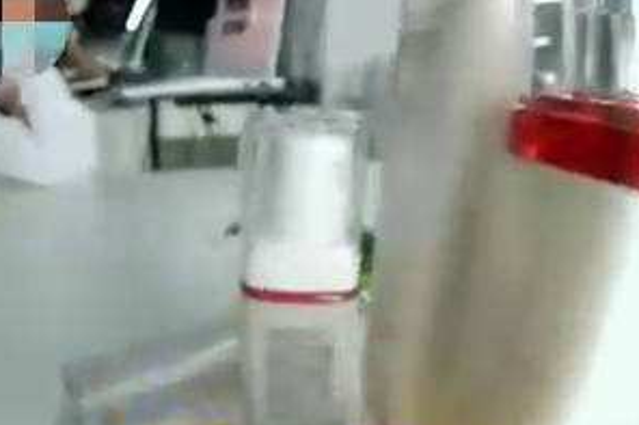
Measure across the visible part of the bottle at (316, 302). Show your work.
True span ≈ 2.5 cm
Edge pixels: (244, 301), (356, 304)
Span in the image = √((356 - 244)² + (304 - 301)²) = 112 px
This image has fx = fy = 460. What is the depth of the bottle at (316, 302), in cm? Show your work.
Depth = focal length · true span / span in the image = 460 · 2.5 / 112 = 10.3 cm
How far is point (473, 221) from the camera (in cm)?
8.7
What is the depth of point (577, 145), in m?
0.061
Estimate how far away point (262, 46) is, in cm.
74.3
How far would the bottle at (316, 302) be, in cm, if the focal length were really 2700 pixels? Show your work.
Depth = focal length · true span / span in the image = 2700 · 2.5 / 112 = 60.3 cm
